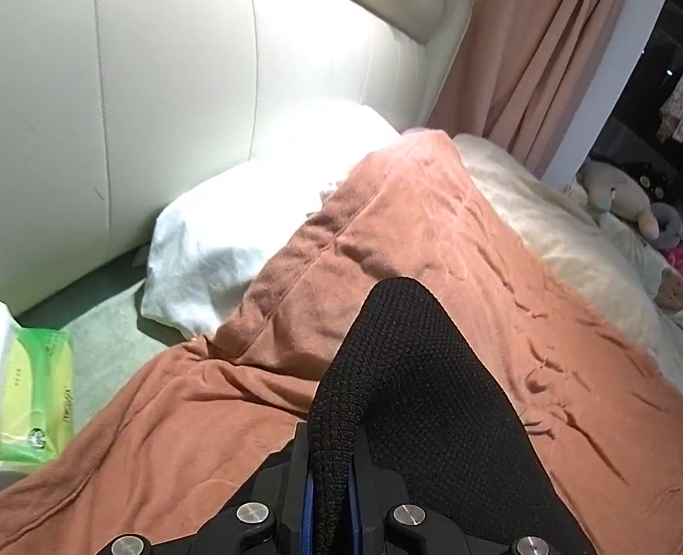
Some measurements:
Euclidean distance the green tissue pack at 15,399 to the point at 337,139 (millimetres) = 520
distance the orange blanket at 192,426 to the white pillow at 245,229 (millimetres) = 183
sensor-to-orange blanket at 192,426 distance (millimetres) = 298
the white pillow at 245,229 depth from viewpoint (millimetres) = 368
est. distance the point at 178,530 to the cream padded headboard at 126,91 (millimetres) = 342
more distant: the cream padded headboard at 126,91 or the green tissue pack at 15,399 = cream padded headboard
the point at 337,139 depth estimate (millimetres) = 577
